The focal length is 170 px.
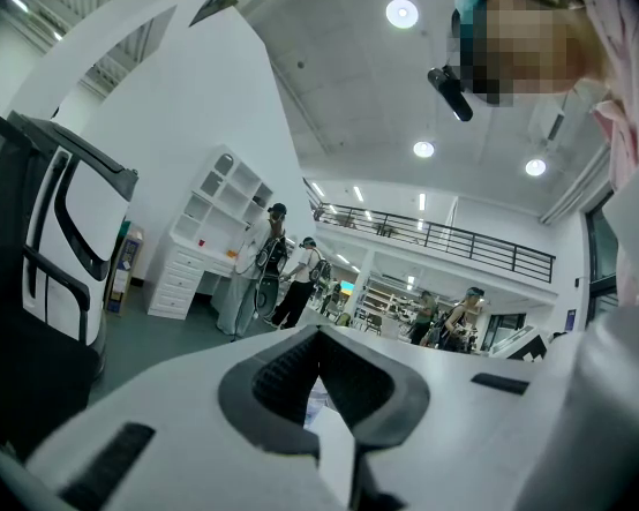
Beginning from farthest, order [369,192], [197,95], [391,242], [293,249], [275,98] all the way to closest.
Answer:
[369,192]
[391,242]
[293,249]
[275,98]
[197,95]

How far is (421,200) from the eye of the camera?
5.335m

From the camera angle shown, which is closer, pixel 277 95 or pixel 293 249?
pixel 277 95

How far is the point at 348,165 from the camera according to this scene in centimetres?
588.6

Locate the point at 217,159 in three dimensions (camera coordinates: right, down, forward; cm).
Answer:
(-113.2, -104.6, 157.9)

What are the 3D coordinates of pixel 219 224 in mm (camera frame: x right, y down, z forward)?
(-1257, -378, 1977)

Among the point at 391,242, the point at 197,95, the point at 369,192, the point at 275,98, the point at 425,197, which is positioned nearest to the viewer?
the point at 197,95

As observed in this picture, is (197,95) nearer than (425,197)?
Yes

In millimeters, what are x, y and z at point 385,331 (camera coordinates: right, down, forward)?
(1037, 1207, 2555)

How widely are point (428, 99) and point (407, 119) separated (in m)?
0.879

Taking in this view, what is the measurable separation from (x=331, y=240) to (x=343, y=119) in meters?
4.178

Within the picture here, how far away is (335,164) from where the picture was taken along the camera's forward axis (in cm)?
614.5

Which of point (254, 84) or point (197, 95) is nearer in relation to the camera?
point (197, 95)

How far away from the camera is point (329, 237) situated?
5.353 meters

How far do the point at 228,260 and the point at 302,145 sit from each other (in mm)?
6265

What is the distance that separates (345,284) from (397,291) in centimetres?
167.9

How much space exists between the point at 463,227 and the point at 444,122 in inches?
122.47

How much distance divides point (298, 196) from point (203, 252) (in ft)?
6.584

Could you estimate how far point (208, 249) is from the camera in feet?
6.086

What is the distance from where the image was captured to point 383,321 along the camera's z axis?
2.645 metres

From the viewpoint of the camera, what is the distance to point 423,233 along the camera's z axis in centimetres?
475.6

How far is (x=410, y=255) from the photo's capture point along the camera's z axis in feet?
13.832

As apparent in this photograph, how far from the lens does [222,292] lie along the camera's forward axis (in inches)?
86.34
